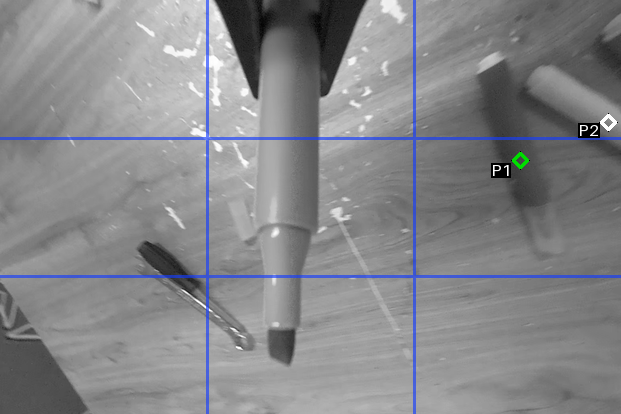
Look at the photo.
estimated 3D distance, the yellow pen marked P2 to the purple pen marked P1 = 4 cm.
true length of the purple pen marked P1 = 14 cm.
